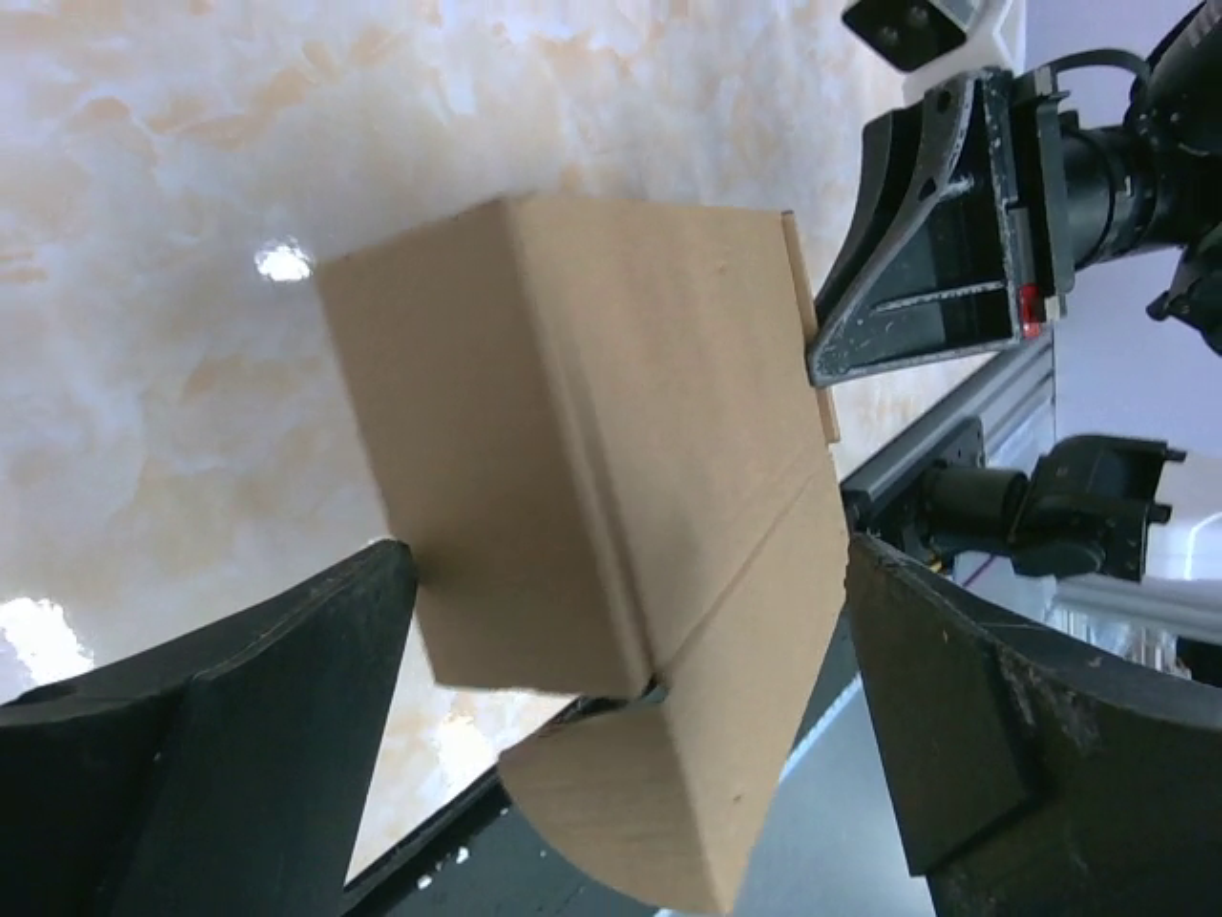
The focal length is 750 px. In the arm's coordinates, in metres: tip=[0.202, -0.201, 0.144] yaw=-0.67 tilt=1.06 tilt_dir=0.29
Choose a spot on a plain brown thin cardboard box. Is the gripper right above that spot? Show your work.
Plain brown thin cardboard box: at (596, 428)
Going straight down, the gripper lands at: (625, 555)
Offset right in the image ≈ -0.013 m
Offset up in the image ≈ 0.026 m
Image right, in the arm's axes = (cos(yaw), sin(yaw)) = (cos(-0.67), sin(-0.67)) = (0.784, -0.621)
Image up, in the arm's axes = (-sin(yaw), cos(yaw)) = (0.621, 0.784)
Move = offset right · image right + offset up · image up = -0.013 · (0.784, -0.621) + 0.026 · (0.621, 0.784) = (0.006, 0.028) m
New position = tip + move = (0.202, -0.201) + (0.006, 0.028) = (0.208, -0.173) m
Length of the move = √(0.006² + 0.028²) = 0.029 m
Lined up (within 0.02 m)? 0.029 ≥ 0.02, so no
